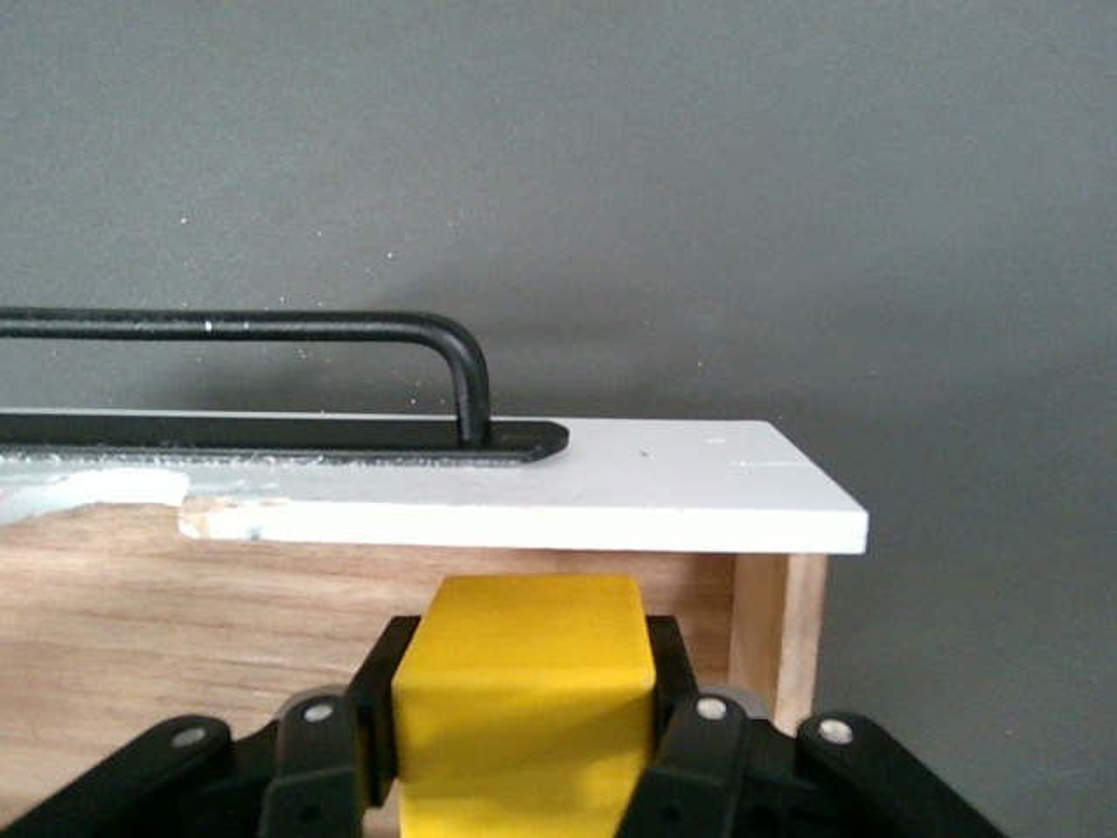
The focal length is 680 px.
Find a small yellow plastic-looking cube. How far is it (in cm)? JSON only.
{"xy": [526, 676], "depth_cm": 12.5}
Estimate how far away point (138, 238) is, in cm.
30.3
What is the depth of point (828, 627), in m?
0.350
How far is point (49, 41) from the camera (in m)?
0.282
